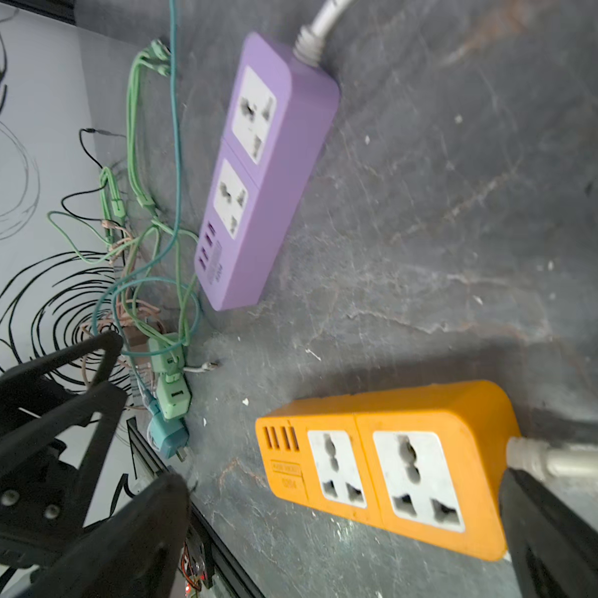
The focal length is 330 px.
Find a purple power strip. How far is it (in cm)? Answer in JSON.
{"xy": [284, 102], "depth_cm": 15.6}
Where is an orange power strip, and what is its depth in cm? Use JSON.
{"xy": [394, 459], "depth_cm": 13.7}
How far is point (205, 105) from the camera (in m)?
0.28
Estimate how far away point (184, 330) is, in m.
0.33
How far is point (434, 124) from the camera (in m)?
0.14
